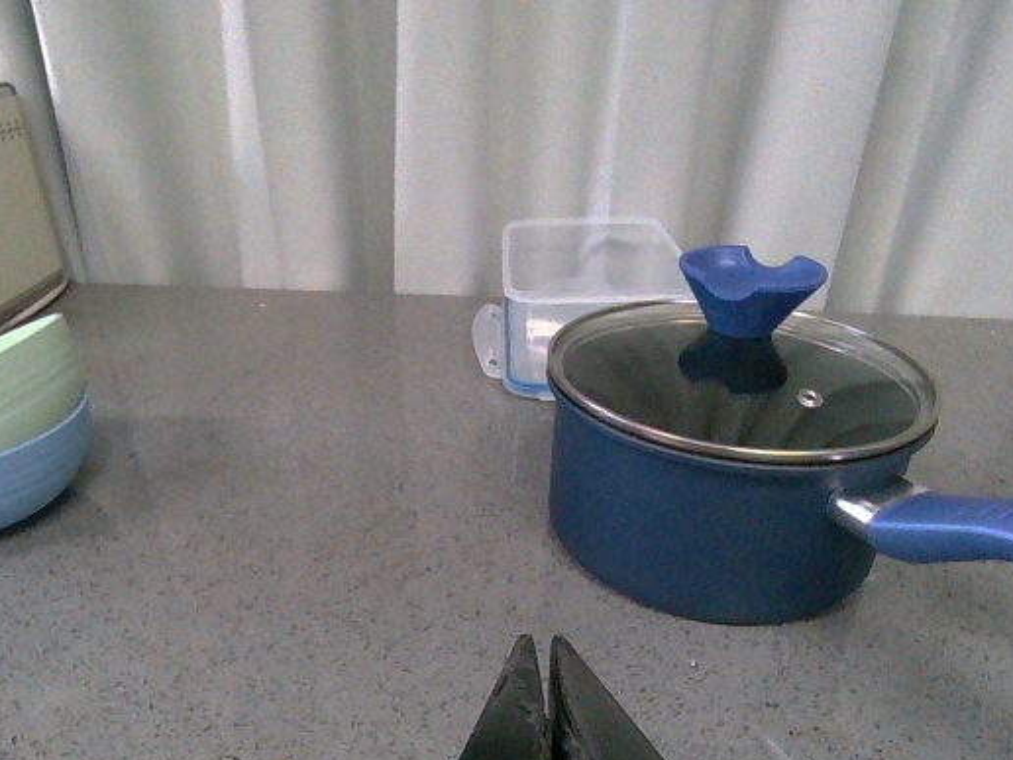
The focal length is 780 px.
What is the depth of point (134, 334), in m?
0.64
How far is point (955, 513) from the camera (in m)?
0.26
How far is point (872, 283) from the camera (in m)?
0.69
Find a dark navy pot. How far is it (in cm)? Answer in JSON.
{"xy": [735, 462], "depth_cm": 28.3}
